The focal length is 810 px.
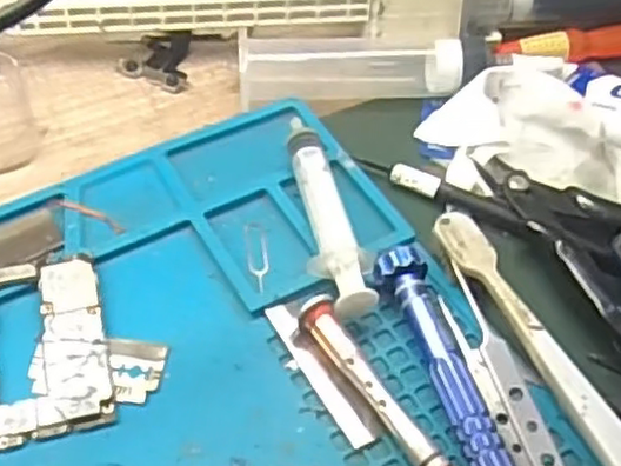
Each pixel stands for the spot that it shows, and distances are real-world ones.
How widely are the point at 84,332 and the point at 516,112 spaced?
194mm

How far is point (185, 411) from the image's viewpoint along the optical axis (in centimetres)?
25.4

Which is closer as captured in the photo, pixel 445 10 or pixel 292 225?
pixel 292 225

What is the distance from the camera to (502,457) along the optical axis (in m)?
0.24

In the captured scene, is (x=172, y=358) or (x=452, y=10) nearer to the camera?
(x=172, y=358)

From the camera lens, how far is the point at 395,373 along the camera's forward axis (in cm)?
26.7

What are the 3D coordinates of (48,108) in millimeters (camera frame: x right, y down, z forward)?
(-114, -54, 350)

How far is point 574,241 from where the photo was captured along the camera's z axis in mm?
293

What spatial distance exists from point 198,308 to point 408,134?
0.397 ft

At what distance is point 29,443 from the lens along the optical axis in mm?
244

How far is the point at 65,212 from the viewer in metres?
0.30

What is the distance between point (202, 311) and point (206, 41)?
0.510 feet

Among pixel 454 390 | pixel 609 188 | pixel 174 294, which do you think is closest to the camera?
pixel 454 390

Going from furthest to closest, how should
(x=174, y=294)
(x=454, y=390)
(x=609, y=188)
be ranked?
(x=609, y=188)
(x=174, y=294)
(x=454, y=390)

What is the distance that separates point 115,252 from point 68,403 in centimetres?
6.1

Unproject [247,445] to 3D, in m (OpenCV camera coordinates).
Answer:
(-0.019, 0.065, 0.247)

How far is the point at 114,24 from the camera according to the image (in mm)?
347

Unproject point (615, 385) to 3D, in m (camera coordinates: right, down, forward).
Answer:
(0.100, 0.050, 0.269)

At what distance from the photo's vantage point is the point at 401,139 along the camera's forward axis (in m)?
0.34

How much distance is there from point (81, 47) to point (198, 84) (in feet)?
0.21

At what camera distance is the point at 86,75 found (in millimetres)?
366

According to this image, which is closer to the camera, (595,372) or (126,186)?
(595,372)

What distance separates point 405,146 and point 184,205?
95mm
